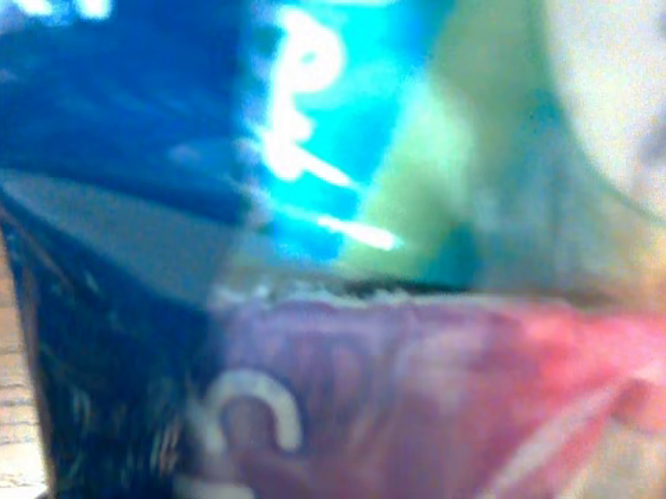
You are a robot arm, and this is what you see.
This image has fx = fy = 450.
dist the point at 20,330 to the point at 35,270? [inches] approx 0.7 in
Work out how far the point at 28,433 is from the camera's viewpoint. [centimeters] Roughly 11.4 cm.
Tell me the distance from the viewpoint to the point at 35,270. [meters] I'd say 0.103 m.
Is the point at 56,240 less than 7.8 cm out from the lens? Nope.
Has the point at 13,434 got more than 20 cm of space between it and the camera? Nope.
